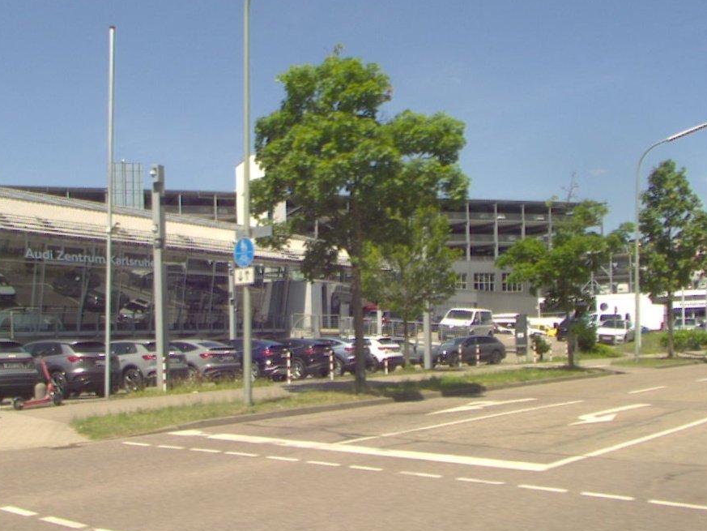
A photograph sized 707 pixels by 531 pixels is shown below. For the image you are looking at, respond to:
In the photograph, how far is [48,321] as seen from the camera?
40255 mm

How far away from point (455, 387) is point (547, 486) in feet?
43.4

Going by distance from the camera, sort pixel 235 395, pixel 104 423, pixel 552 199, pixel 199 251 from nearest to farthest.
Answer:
pixel 104 423 < pixel 235 395 < pixel 552 199 < pixel 199 251

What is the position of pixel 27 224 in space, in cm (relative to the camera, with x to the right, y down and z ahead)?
(-1548, -196, 3658)

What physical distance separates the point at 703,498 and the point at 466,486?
2.19 meters

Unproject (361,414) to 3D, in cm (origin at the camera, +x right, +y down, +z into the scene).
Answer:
(15, 289, 1601)

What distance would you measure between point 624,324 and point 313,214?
128 feet

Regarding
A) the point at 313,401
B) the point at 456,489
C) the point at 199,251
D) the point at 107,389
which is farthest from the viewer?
the point at 199,251

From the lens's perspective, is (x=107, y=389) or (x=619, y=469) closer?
(x=619, y=469)

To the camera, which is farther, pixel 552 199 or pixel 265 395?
pixel 552 199

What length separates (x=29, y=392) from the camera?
18.6 meters

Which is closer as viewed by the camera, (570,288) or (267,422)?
(267,422)

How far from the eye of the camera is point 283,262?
53.4 m

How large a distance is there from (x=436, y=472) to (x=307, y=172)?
9291 millimetres

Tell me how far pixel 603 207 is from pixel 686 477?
21.7 metres

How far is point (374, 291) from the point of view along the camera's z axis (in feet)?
98.3

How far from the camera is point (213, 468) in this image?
9.34 meters

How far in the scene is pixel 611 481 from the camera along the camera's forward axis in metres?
8.78

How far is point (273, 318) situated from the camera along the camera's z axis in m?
51.4

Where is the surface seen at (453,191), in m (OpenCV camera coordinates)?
(2.19, -1.57, 18.62)

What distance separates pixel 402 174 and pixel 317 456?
8.48 meters

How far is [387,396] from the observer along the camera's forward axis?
18.7 meters

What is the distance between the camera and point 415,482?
852cm
